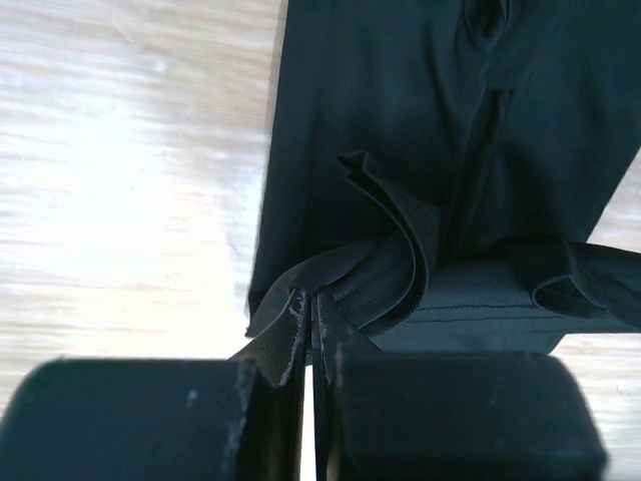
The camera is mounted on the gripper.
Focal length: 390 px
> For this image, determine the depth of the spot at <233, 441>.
About 3.0 centimeters
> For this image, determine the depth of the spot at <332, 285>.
About 16.0 centimeters
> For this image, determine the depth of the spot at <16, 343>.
About 25.9 centimeters
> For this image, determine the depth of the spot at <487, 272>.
About 21.1 centimeters
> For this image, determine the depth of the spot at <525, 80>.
About 20.7 centimeters
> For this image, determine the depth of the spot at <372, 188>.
About 20.4 centimeters
